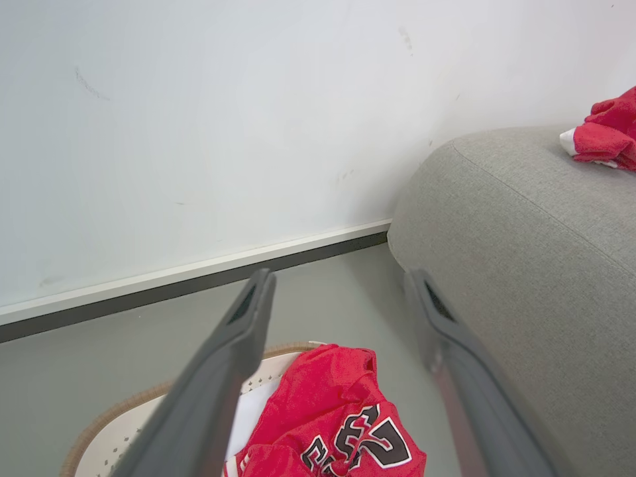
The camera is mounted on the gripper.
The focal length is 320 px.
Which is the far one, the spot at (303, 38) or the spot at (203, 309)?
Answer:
The spot at (203, 309).
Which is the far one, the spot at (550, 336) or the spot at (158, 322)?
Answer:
The spot at (158, 322).
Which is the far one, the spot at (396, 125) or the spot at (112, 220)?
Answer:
The spot at (396, 125).
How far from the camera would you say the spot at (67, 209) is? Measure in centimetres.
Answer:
43.8 centimeters.
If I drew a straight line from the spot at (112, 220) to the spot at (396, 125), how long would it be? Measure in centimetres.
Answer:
49.1 centimeters.
